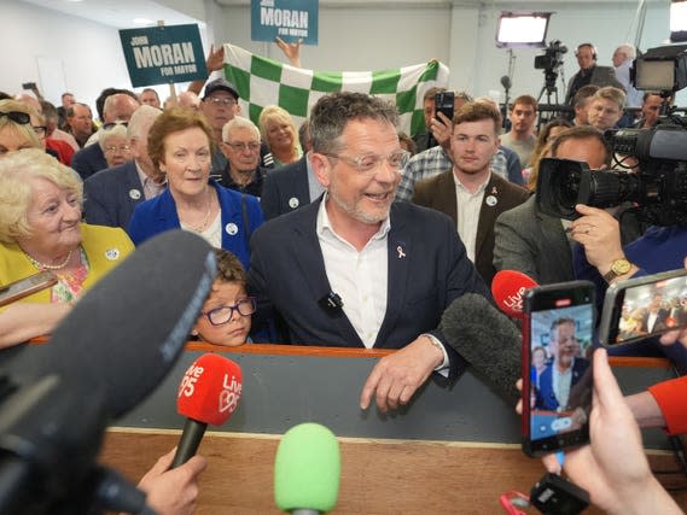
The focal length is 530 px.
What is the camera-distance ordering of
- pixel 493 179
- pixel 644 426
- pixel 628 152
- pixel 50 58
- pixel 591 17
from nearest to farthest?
pixel 644 426, pixel 628 152, pixel 493 179, pixel 50 58, pixel 591 17

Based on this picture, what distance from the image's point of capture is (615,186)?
1.41 meters

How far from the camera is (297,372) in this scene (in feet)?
4.13

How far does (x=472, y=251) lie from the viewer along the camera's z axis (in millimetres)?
2417

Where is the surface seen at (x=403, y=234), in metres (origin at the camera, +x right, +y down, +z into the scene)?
(0.17, -0.07, 1.51)

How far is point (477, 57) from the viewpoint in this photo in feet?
34.0

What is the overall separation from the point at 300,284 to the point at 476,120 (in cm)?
135

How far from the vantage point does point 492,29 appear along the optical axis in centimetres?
1014

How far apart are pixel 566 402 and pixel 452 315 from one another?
1.37 feet

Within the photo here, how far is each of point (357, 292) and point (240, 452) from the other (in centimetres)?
52

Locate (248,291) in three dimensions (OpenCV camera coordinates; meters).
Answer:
(-0.28, 0.10, 1.54)

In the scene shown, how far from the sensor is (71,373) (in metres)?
0.34

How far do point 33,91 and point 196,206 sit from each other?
5722 mm

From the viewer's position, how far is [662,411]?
1066mm

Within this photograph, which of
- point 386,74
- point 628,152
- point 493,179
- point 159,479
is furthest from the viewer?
point 386,74

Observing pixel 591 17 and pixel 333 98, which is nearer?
pixel 333 98

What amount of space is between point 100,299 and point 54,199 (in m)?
1.27

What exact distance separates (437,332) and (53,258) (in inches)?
44.9

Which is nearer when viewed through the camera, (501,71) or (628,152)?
(628,152)

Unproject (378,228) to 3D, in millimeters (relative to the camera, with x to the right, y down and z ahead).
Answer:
(103, -85, 1543)

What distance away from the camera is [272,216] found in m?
2.60

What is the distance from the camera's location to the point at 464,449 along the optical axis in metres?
1.23

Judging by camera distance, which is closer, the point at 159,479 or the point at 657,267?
the point at 159,479
